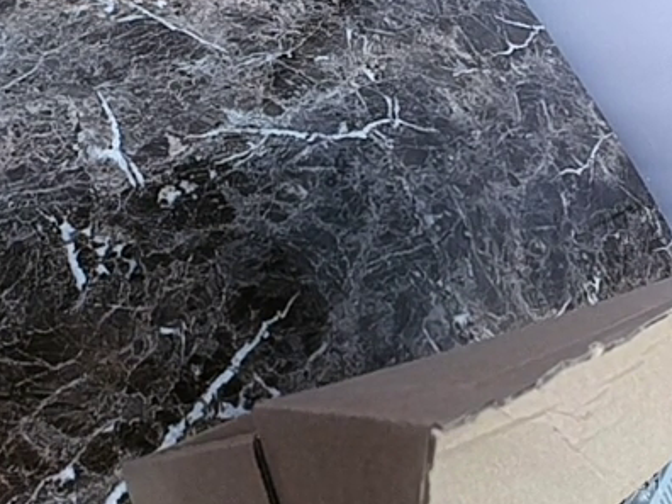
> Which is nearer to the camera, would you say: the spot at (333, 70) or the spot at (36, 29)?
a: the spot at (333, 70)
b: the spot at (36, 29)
b
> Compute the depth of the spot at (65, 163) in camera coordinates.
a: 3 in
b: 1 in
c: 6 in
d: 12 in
d
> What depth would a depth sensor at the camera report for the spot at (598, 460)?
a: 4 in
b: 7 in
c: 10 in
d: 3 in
b
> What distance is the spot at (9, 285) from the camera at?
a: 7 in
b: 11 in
b
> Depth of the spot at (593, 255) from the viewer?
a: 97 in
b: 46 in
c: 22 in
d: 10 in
c
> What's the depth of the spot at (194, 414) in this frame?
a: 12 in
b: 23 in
a
